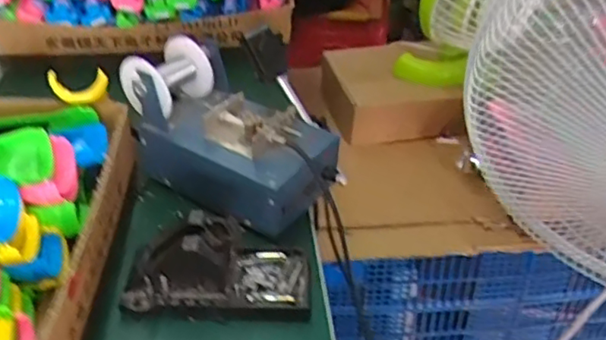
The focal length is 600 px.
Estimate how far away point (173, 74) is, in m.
0.597
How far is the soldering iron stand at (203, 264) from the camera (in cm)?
52.0
